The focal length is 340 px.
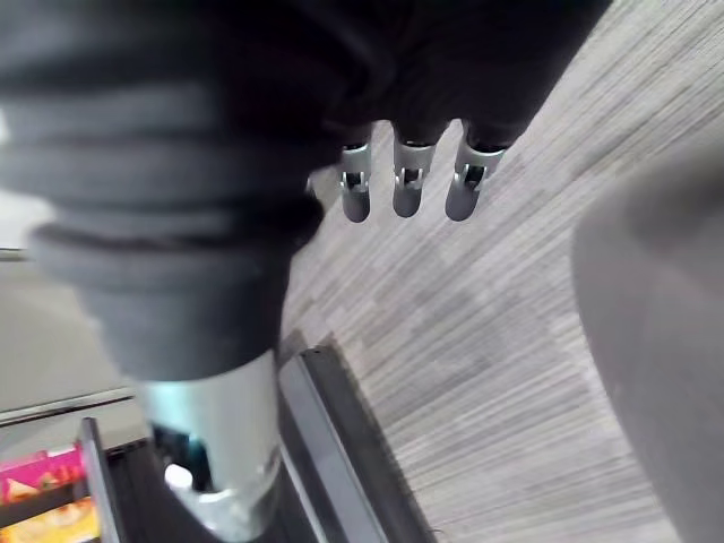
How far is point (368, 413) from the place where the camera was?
0.830 meters

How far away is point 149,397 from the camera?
0.236ft

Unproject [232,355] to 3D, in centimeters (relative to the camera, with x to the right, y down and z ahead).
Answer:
(-2.5, 1.4, 7.0)

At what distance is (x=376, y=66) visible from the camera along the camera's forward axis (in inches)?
2.50

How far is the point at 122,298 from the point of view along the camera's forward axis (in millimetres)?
59

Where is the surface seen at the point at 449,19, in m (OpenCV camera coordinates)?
(0.017, -0.048, 0.062)

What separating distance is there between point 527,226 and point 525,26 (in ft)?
1.937

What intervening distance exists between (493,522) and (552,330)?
0.390 meters

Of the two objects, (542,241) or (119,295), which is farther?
(542,241)

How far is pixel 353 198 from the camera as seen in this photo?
0.549 ft

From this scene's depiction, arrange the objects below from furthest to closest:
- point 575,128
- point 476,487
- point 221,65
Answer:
point 476,487
point 575,128
point 221,65

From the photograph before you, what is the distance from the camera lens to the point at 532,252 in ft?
1.924

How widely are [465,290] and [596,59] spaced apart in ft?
1.339

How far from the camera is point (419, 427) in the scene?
0.748m

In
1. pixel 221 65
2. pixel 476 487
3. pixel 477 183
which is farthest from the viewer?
pixel 476 487

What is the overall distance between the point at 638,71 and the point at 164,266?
2.239 ft

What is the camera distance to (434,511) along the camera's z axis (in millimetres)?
735

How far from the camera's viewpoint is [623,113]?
498 mm

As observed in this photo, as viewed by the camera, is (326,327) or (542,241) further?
(326,327)

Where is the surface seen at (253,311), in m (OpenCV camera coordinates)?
(-0.019, 0.005, 0.068)

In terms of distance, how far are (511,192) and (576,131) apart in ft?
0.406

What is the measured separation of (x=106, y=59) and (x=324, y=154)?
32mm

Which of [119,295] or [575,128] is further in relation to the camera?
[575,128]
